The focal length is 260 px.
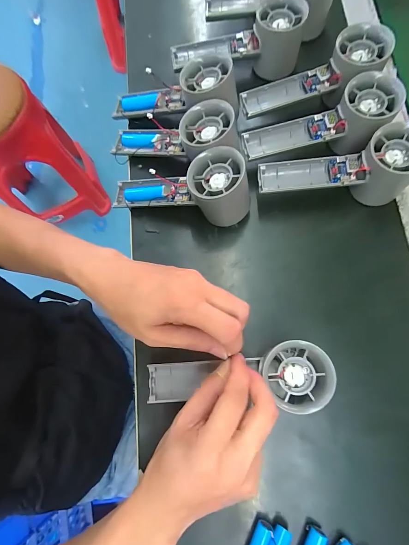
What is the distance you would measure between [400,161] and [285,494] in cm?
33.9

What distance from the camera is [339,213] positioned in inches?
12.59

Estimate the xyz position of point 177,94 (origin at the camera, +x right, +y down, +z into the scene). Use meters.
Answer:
(-0.031, -0.200, 0.336)

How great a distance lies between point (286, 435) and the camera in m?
0.25

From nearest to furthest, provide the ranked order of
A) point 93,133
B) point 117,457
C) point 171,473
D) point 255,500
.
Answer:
point 171,473 < point 255,500 < point 117,457 < point 93,133

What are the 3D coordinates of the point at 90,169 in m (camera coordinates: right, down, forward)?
(-0.459, -0.399, 1.143)

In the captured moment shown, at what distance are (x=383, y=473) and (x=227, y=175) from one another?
12.56 inches

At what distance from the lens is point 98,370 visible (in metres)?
0.38

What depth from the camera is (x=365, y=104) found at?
297mm

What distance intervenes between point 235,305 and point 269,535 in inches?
7.88

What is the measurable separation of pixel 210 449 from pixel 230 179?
235mm

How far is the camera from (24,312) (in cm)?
29.9

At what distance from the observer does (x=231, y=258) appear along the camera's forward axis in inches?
11.97

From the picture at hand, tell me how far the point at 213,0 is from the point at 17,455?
60.6 cm

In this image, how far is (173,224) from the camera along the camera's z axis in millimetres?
322

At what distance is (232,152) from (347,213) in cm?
15.4

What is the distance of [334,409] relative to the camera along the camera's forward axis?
9.81 inches

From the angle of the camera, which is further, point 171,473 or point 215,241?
point 215,241

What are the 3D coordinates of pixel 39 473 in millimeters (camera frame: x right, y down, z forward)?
(-201, 245, 292)

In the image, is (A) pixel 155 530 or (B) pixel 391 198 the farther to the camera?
(B) pixel 391 198

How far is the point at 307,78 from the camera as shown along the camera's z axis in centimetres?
33.6

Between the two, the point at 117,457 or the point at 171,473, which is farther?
the point at 117,457

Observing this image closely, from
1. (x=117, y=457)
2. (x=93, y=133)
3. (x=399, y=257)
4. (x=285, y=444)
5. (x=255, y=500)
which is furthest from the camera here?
(x=93, y=133)
